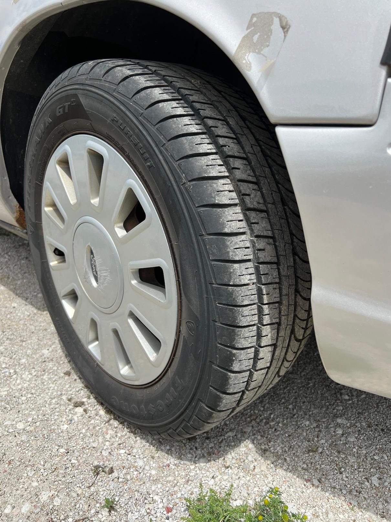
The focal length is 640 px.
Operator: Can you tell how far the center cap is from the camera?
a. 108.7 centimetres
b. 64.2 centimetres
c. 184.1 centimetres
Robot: a.
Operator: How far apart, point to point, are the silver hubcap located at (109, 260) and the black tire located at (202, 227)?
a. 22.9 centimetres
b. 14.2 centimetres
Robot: a.
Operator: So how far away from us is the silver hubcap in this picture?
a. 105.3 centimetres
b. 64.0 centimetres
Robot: a.
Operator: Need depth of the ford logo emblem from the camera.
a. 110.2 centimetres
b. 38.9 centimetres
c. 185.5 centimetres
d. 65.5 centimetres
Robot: a.
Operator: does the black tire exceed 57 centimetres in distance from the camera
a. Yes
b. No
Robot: a.
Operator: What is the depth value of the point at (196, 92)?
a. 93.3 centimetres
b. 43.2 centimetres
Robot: a.
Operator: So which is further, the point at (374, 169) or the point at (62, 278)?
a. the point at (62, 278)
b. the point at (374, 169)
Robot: a.
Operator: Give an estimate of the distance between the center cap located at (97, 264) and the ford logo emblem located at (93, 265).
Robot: 1.8 centimetres
